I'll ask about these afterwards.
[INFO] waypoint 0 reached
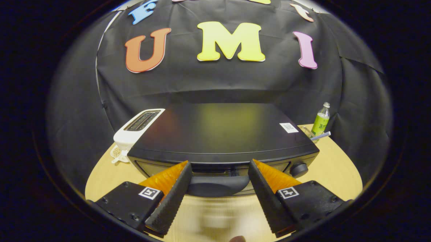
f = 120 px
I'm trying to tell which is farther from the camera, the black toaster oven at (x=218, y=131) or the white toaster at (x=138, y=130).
the white toaster
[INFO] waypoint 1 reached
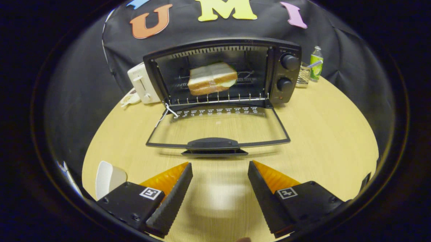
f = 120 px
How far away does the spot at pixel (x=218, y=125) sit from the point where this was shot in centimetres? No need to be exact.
approx. 28 centimetres
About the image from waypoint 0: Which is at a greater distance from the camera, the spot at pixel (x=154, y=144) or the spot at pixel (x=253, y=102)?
the spot at pixel (x=253, y=102)
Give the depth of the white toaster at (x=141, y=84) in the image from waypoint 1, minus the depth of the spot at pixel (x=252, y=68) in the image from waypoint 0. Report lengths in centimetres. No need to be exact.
-21 centimetres
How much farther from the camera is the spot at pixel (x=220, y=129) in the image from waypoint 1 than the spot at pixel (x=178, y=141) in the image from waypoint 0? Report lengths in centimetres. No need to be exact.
8 centimetres
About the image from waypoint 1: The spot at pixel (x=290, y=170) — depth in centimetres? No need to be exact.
approx. 16 centimetres
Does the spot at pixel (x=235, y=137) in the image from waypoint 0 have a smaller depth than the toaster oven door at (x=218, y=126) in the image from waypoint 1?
yes
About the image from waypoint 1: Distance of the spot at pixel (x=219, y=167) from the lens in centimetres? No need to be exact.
approx. 19 centimetres
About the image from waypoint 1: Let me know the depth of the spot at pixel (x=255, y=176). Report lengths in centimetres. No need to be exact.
approx. 11 centimetres
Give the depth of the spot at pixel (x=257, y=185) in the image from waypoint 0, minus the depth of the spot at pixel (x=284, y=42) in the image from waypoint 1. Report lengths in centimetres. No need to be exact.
-5 centimetres
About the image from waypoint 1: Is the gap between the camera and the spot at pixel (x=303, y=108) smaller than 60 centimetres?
yes
